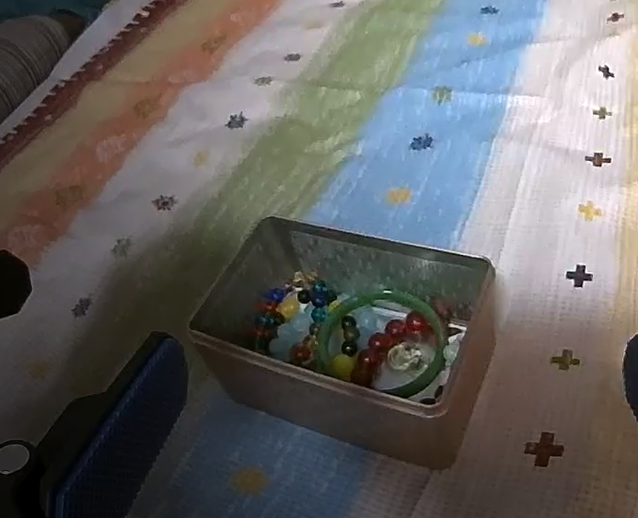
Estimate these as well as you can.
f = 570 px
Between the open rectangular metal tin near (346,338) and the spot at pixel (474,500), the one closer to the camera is the spot at pixel (474,500).
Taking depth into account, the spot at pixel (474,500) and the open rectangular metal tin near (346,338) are 122 mm apart.
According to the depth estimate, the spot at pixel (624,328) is 290 mm from the camera.
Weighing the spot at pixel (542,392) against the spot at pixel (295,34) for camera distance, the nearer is the spot at pixel (542,392).
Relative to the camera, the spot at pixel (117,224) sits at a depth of 464 mm.
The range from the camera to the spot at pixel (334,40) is 588 mm.
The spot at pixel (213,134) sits 522 mm from the camera.
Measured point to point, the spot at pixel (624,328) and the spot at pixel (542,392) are 63 mm apart.
